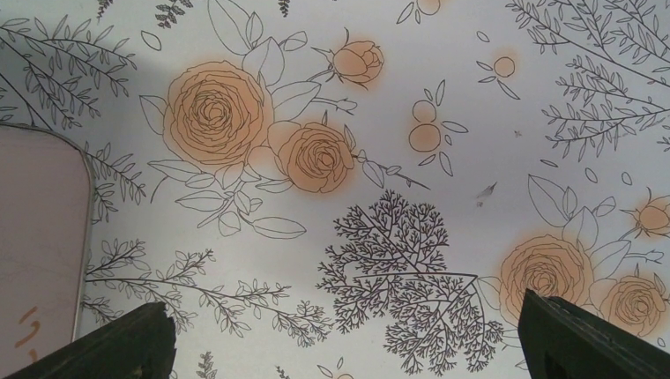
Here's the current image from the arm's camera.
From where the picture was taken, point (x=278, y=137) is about 14.5 cm away.
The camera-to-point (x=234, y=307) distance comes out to 14.8 cm.
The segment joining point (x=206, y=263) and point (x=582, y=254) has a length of 15.1 cm.
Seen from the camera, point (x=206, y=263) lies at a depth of 14.7 cm.
